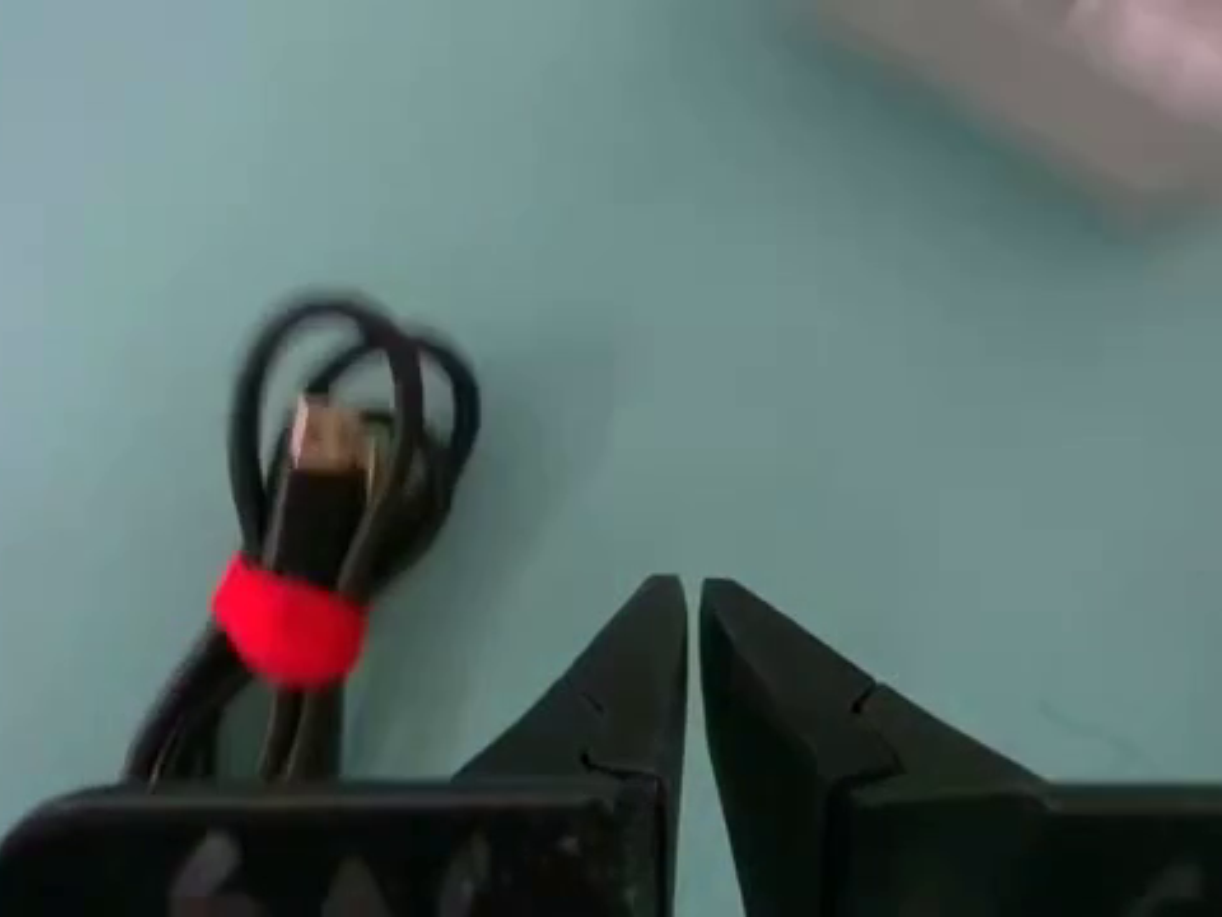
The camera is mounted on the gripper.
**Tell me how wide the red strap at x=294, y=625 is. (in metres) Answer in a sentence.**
The true width of the red strap at x=294, y=625 is 0.020 m.

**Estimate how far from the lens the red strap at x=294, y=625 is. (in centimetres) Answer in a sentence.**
In this image, the depth of the red strap at x=294, y=625 is roughly 16.3 cm.

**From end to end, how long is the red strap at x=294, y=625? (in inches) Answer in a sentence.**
A ruler laid along the red strap at x=294, y=625 would read about 1.2 in.

